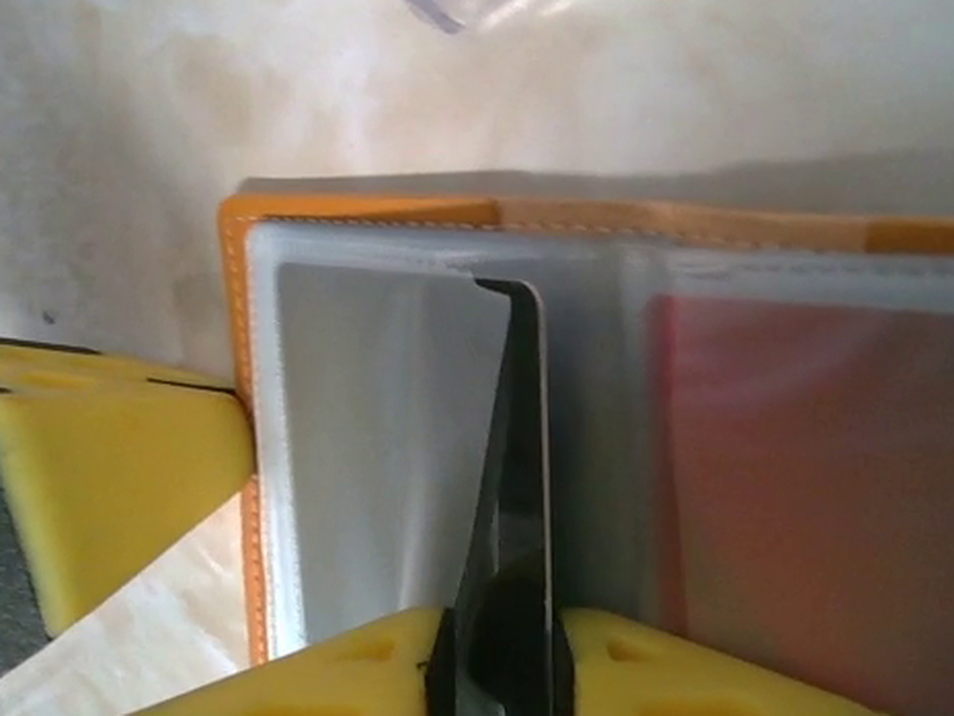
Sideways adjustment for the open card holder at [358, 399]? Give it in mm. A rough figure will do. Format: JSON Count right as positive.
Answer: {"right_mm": -21}
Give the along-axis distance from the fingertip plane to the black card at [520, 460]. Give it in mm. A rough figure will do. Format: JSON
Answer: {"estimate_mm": 6}
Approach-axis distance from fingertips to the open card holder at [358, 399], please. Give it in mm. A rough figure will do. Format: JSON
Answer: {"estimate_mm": 33}
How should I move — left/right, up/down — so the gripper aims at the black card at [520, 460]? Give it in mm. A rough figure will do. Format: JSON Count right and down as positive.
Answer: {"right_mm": 2, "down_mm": -22}
